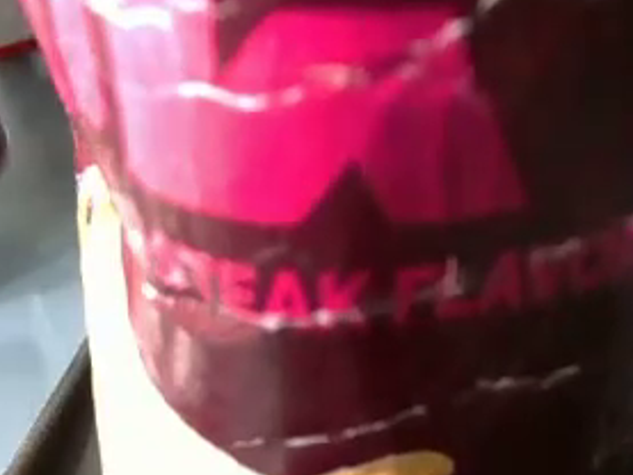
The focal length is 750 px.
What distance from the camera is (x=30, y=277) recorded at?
24.0 cm

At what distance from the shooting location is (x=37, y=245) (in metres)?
0.251

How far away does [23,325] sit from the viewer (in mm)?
225

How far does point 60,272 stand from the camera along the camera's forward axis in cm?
24.1

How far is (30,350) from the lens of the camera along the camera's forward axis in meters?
0.218

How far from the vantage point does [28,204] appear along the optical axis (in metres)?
0.266

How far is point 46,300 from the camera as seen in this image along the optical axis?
232 millimetres
